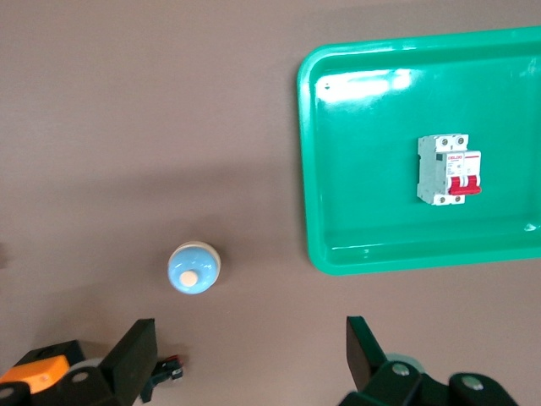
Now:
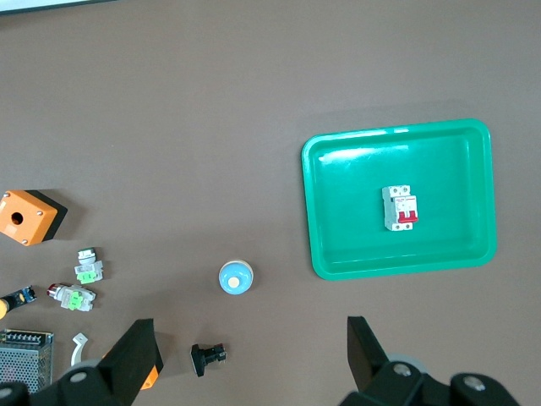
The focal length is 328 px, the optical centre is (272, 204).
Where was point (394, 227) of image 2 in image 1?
[437, 200]
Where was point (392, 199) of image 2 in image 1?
[441, 155]
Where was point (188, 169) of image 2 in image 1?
[114, 100]
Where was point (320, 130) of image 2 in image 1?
[329, 39]
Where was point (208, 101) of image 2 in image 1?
out of view
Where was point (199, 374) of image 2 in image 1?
[145, 399]
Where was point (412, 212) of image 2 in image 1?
[471, 178]
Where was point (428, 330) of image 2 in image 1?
[462, 337]
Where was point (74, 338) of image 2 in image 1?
out of view
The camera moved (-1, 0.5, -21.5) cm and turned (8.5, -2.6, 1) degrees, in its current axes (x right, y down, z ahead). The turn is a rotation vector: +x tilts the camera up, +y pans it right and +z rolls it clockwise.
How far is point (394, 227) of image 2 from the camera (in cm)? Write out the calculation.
In image 1: (437, 200)
Lens distortion: small
Corrected for the turn = (437, 200) rotated by (-8.5, 2.6, -1) degrees = (458, 246)
Disparity in x = 458 - 394 = 64 px
Pixels from centre = 458 - 272 = 186 px
Depth = (focal length * move right - pixels from centre * move ahead) / disparity = (328 * (-1) - 186 * (-21.5)) / 64 = (-328 - (-3999)) / 64 = 3671 / 64 = 57.4 cm
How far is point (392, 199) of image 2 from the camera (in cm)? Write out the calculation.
In image 1: (441, 155)
Lens distortion: small
Corrected for the turn = (441, 155) rotated by (-8.5, 2.6, -1) degrees = (458, 200)
Disparity in x = 458 - 392 = 66 px
Pixels from centre = 458 - 272 = 186 px
Depth = (focal length * move right - pixels from centre * move ahead) / disparity = (328 * (-1) - 186 * (-21.5)) / 66 = (-328 - (-3999)) / 66 = 3671 / 66 = 55.6 cm
